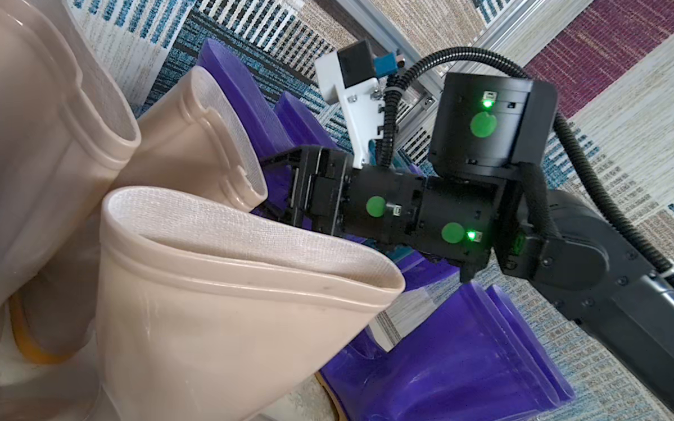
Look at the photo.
<question>What distance separates point (218,392) from the camera? Answer in a sentence.</question>
<answer>The camera depth at point (218,392) is 0.195 m.</answer>
<question>How far are point (168,257) and point (550,382) from each other? Answer in a sentence.</question>
<answer>Measured point to point, point (168,257) and point (550,382) are 0.459 m apart.</answer>
<question>From point (661,223), how far is point (243,308)? Answer in a sentence.</question>
<answer>The distance of point (661,223) from point (243,308) is about 0.770 m.</answer>
<question>Tell me the distance from the viewpoint to point (168,257). Answer in a sentence.</question>
<answer>From where the picture was taken, point (168,257) is about 0.146 m away.</answer>
